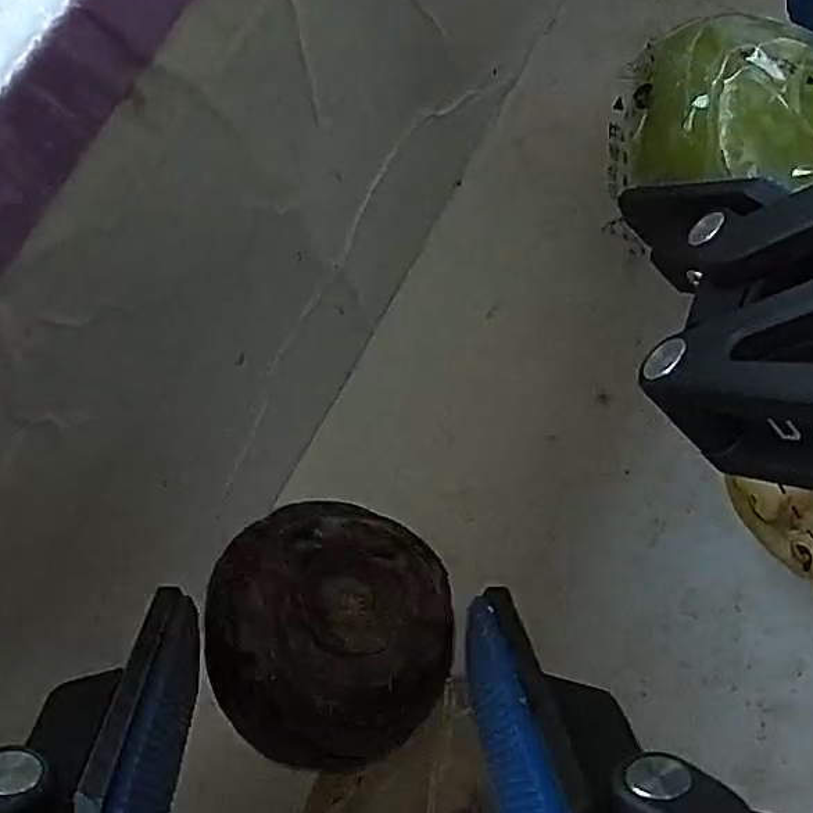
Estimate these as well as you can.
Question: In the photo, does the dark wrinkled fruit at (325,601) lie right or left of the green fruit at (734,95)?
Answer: left

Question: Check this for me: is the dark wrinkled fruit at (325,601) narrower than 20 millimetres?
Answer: nope

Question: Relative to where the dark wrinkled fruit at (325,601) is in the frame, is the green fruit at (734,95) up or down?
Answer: up

